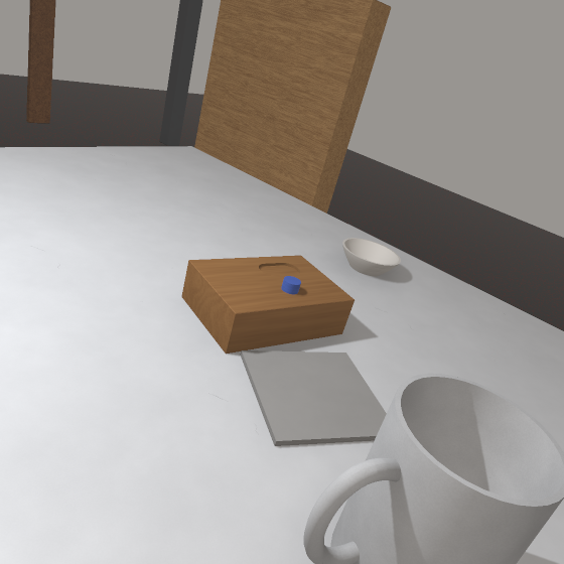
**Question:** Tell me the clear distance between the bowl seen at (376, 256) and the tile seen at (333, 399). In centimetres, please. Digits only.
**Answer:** 19.4

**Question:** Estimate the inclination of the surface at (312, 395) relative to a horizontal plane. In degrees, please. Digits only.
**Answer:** 0

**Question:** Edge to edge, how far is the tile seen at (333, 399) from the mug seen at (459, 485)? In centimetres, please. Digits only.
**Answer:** 5.3

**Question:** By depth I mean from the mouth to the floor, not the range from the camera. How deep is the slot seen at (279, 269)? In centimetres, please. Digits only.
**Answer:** 0.3

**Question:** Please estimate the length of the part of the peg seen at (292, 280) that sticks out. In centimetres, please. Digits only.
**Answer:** 1.0

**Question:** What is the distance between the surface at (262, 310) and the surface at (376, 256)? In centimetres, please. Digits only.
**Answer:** 31.6

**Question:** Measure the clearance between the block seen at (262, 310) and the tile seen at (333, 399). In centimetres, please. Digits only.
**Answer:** 0.4

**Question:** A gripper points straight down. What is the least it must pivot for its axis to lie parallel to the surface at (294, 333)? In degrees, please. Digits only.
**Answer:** 0

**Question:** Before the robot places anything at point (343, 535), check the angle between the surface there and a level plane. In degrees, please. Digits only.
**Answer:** 90

